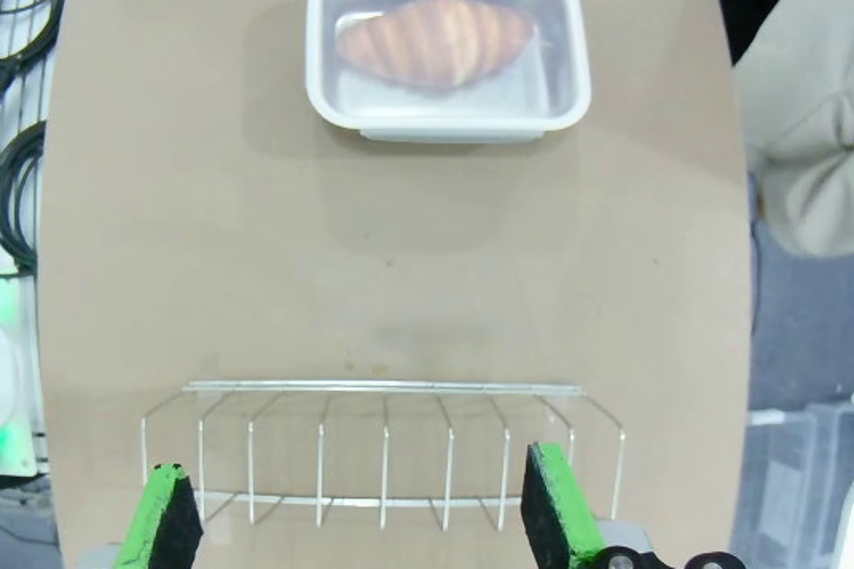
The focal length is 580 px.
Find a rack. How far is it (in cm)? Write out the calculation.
Position in the image: (427, 445)
Endpoints: (381, 528), (384, 381)
Size in the image = √((384 - 381)² + (528 - 381)²) = 147 px
Physical size ≈ 11.4 cm
Depth = focal length × physical size / size in the image = 580 × 11.4 / 147 = 45.0 cm
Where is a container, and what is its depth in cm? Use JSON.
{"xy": [537, 91], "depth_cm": 42.0}
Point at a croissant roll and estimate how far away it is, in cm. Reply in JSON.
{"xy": [438, 42], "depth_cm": 36.7}
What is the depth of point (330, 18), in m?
0.369
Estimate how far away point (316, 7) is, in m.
0.347
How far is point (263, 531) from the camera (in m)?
0.434
